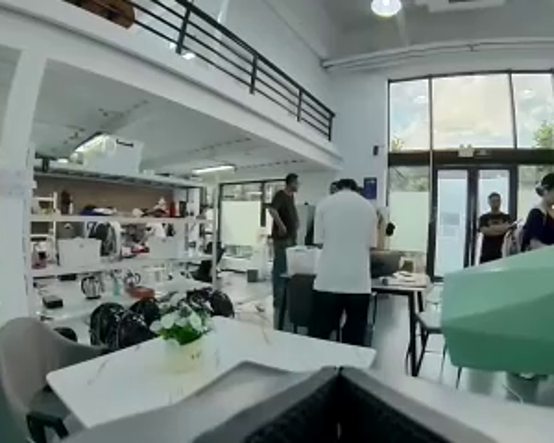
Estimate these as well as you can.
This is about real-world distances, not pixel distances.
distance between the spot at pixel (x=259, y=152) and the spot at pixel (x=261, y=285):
2.54 m
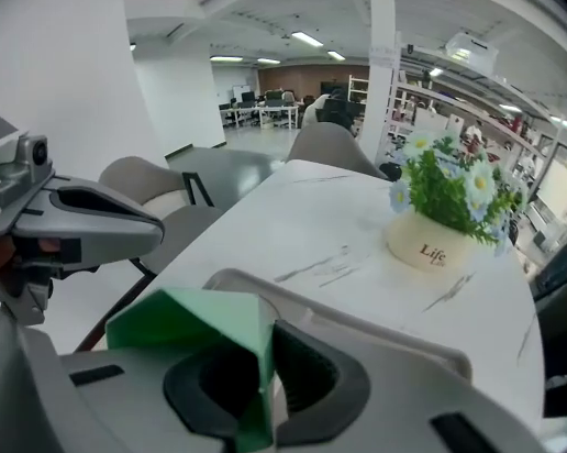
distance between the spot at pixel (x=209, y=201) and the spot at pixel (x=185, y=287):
0.71 m
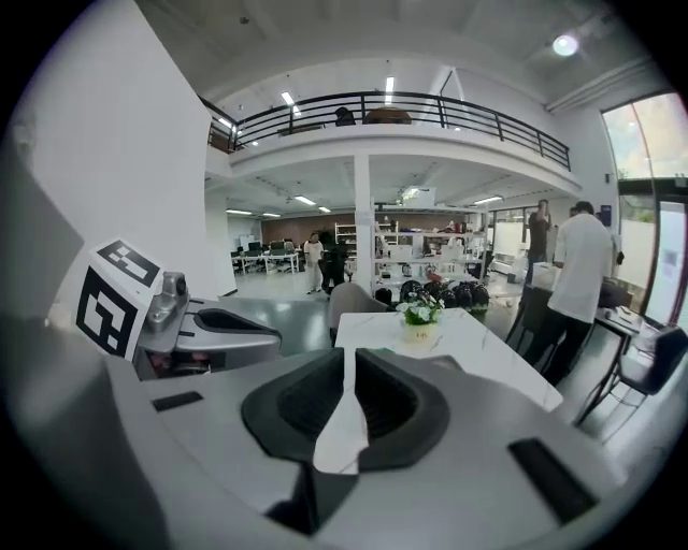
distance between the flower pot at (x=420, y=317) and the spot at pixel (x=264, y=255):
5.84 m
